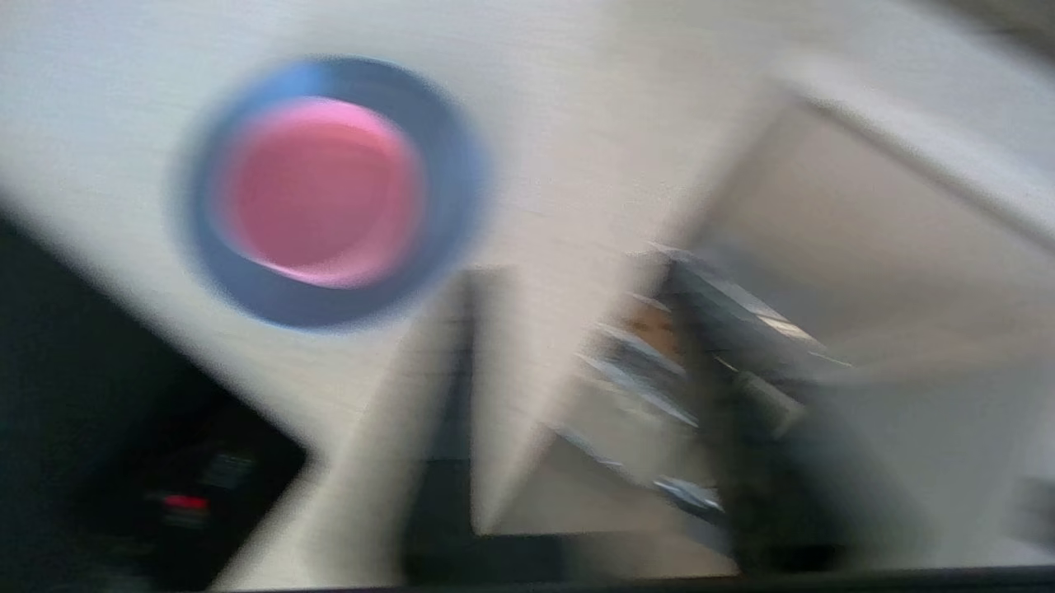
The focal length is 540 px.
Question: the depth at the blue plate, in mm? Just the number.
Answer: 359

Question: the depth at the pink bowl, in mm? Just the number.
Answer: 375

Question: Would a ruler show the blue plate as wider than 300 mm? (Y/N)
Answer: N.

